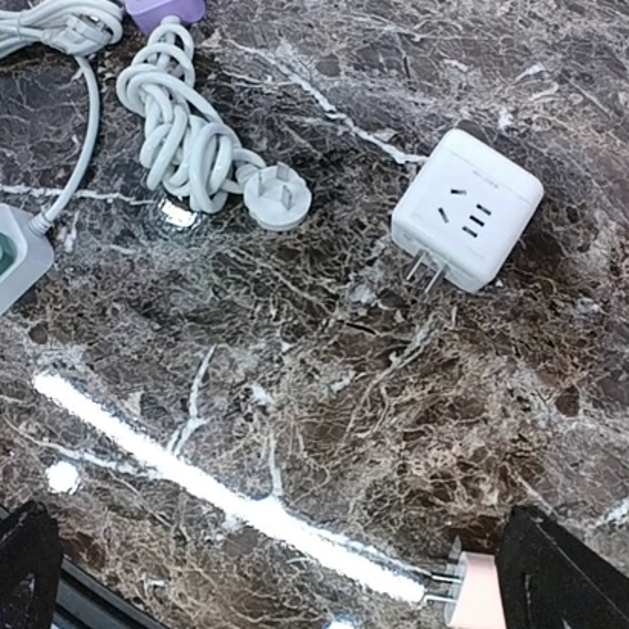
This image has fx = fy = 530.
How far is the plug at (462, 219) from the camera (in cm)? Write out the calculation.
Actual size ≈ 5.5 cm
Edges: (410, 187), (510, 250)
Size in pixels = √((510 − 410)² + (250 − 187)²) = 118 px
Depth = focal length × actual size ÷ size in pixels = 530 × 5.5 ÷ 118 = 24.7 cm
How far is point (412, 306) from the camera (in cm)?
28.4
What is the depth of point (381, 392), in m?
0.280
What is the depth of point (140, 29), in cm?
35.0
